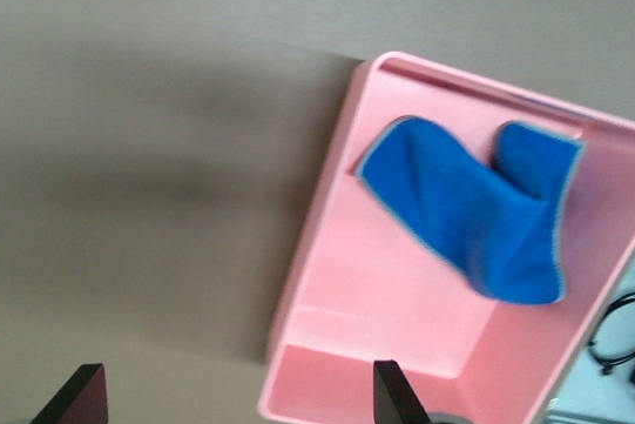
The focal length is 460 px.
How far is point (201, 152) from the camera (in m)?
0.422
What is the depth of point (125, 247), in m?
0.454
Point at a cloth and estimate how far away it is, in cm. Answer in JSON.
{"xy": [468, 207], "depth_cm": 41.5}
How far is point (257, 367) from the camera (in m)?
0.506
